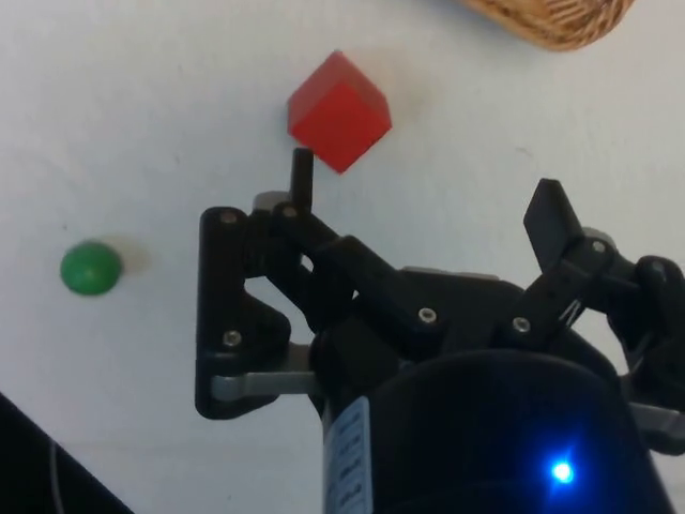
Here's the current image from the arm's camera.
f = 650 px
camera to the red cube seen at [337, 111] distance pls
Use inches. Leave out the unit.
16.1
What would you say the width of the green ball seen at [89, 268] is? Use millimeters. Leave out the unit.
44
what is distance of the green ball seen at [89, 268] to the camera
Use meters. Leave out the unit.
0.500
